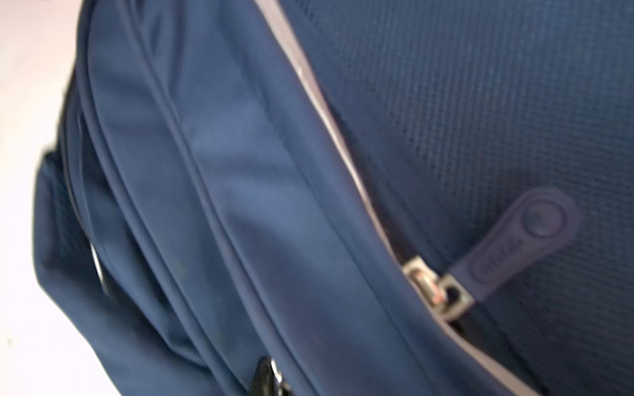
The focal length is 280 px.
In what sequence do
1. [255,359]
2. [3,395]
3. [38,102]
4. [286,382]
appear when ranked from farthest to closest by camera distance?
[38,102]
[3,395]
[255,359]
[286,382]

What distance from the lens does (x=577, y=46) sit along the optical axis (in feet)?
0.302

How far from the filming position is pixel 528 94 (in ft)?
0.296

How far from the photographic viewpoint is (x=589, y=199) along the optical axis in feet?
0.271

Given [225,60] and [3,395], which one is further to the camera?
[3,395]

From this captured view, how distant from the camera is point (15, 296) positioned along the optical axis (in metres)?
0.167

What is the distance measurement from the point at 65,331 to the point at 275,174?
188 millimetres

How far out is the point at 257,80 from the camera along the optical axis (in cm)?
8.7

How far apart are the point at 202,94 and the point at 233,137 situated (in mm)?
20

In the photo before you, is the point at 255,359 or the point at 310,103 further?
the point at 255,359

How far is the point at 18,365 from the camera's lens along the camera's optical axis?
6.07 inches

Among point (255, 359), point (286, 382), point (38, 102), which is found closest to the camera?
point (286, 382)

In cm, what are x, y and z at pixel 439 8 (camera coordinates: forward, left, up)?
(9.6, -3.8, 5.6)

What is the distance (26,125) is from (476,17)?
1.004 feet

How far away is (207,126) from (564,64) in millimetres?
109

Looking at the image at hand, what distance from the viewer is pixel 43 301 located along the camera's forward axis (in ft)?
0.543

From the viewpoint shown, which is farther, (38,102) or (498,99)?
(38,102)

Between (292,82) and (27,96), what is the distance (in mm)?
275

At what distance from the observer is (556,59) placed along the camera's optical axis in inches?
3.61

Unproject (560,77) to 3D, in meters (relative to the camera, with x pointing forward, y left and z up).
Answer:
(0.091, -0.070, 0.032)

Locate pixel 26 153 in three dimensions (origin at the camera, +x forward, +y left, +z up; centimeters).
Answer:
(19.8, 22.9, 3.3)

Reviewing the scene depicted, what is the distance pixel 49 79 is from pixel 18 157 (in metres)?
0.067

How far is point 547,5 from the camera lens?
0.095 m
